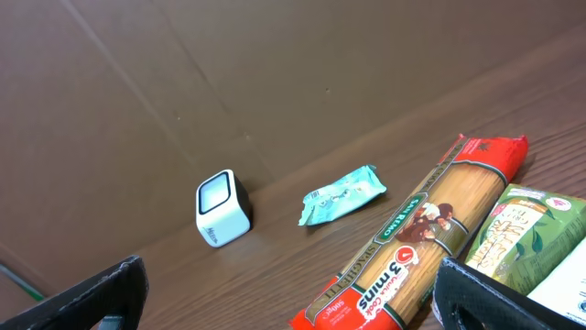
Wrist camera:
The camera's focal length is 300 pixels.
**Looking at this frame, how far are the fingertips from the pasta pack at pixel (371, 298) (centimeters)? Just the number.**
19.3

